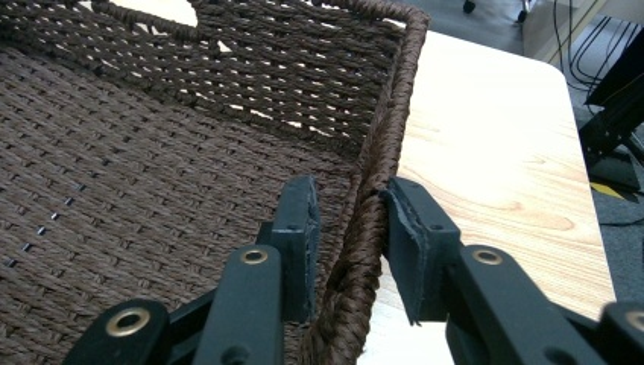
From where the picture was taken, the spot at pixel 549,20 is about 141.2 centimeters away.
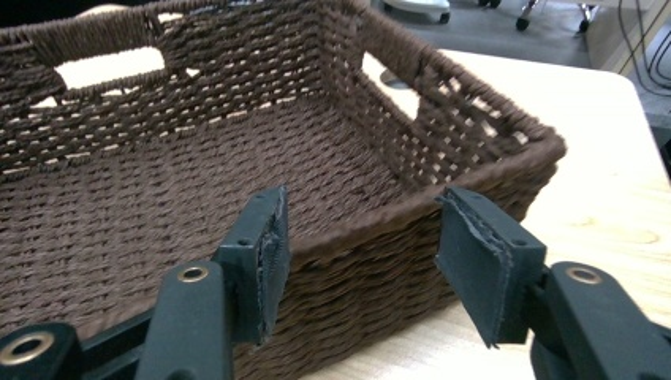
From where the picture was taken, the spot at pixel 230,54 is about 32.1 centimeters away.
